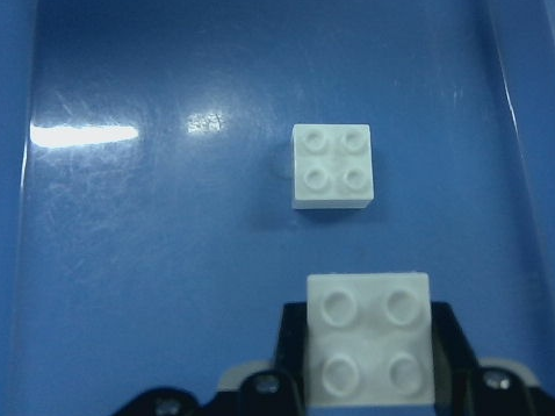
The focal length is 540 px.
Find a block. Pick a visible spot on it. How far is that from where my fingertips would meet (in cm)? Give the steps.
Where the fingertips would meet: at (367, 340), depth ≈ 16.0 cm
Block: at (368, 351), depth ≈ 13.3 cm
Ahead = object depth - fingertip depth = 13.3 - 16.0 = -2.7 cm
Right of the fingertips ≈ -0.1 cm
Down from the fingertips ≈ -0.7 cm
Straight-line distance = sqrt(ahead^2 + right^2 + down^2) = sqrt((-2.7)^2 + (-0.1)^2 + (-0.7)^2) = 2.8 cm
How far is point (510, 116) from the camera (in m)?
0.257
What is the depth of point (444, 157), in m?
0.247
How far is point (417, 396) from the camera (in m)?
0.129
